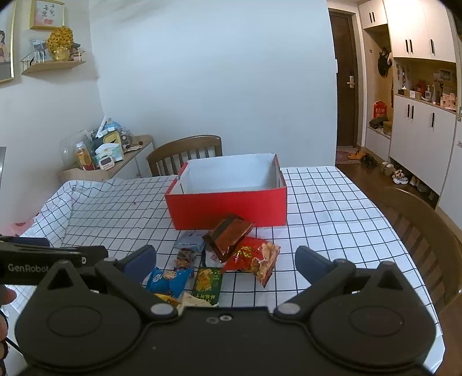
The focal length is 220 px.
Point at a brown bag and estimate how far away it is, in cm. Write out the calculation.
Location: (229, 236)
Opposite edges: (213, 251), (242, 218)
Span in pixels = sqrt((242 - 213)^2 + (251 - 218)^2) = 44 px
Actual span ≈ 9.0 cm
Distance = focal length * actual span / span in pixels = 220 * 9.0 / 44 = 45.0 cm
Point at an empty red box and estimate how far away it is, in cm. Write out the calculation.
Location: (228, 207)
Opposite edges: (165, 194), (287, 189)
Span in pixels = sqrt((287 - 165)^2 + (194 - 189)^2) = 122 px
Actual span ≈ 28.1 cm
Distance = focal length * actual span / span in pixels = 220 * 28.1 / 122 = 50.7 cm
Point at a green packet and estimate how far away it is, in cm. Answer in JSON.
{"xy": [208, 282], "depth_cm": 36.5}
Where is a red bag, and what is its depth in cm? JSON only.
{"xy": [255, 257], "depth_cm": 35.7}
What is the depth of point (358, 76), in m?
2.265
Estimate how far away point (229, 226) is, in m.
0.434
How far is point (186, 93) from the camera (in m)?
1.241
